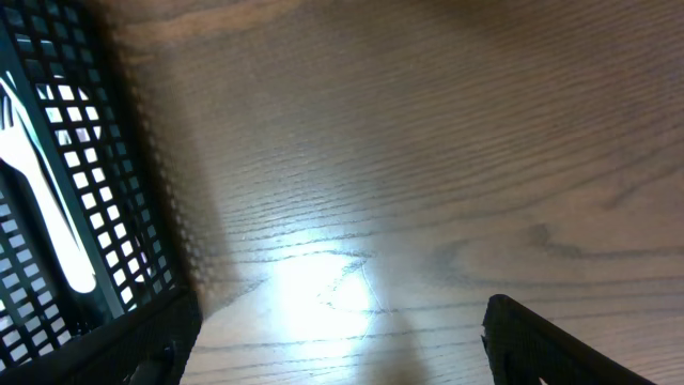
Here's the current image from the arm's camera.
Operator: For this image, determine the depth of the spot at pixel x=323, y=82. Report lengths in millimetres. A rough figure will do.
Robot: 237 mm.
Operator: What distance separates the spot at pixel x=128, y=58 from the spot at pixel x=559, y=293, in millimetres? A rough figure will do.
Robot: 362 mm.
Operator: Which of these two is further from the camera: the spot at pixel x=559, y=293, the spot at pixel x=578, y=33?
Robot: The spot at pixel x=559, y=293.
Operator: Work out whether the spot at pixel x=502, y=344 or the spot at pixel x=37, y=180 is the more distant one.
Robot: The spot at pixel x=37, y=180.
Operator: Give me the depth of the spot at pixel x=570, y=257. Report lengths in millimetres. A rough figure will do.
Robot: 257 mm.
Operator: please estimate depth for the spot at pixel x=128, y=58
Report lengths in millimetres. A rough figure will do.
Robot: 242 mm.
